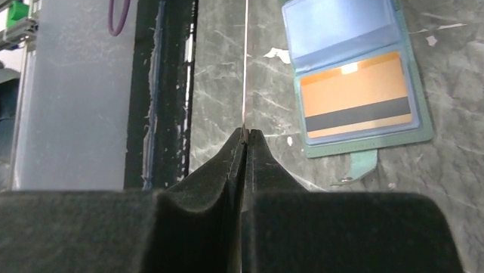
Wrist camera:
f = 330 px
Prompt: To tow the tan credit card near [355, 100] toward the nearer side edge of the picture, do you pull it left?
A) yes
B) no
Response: B)

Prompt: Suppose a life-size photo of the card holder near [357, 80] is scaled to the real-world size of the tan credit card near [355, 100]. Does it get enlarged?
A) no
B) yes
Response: A)

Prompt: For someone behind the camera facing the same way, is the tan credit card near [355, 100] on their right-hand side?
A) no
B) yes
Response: B)

